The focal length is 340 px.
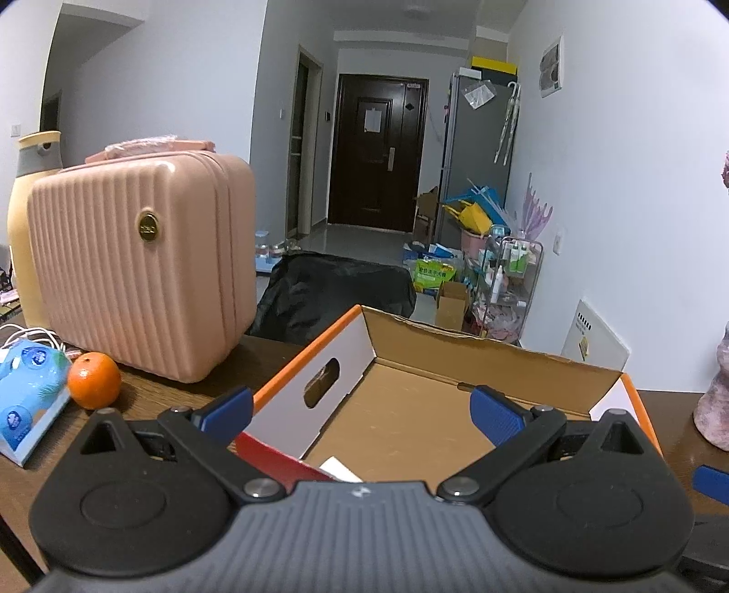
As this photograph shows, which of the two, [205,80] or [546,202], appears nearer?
[546,202]

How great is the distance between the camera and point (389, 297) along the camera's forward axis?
3.516 feet

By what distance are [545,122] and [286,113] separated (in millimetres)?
2218

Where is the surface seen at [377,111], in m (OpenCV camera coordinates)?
(0.201, -2.533, 3.964)

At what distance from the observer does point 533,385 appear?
0.348 meters

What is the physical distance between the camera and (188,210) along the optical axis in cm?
24.9

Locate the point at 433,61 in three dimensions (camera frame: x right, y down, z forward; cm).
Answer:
(91.2, -315.0, 352.8)

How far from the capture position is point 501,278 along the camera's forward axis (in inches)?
69.85

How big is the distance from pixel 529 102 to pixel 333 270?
2.030m

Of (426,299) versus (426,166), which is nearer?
(426,299)

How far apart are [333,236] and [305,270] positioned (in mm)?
3008

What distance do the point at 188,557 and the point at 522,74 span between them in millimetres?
3014

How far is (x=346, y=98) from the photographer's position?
12.933 feet

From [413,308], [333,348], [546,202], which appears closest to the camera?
[333,348]

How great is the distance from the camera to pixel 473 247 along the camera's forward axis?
2.357 meters

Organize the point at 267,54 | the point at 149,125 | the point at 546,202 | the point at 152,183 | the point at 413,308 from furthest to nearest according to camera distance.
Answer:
the point at 149,125
the point at 267,54
the point at 546,202
the point at 413,308
the point at 152,183

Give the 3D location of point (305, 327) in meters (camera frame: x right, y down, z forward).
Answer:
(-0.189, 0.073, 1.108)

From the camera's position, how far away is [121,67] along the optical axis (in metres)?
2.004

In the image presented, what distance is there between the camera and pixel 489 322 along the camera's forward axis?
6.304 ft

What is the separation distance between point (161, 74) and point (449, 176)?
2651 millimetres

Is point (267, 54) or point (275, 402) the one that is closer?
point (275, 402)

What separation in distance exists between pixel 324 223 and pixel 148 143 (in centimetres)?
449.7

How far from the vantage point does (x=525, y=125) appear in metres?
2.040
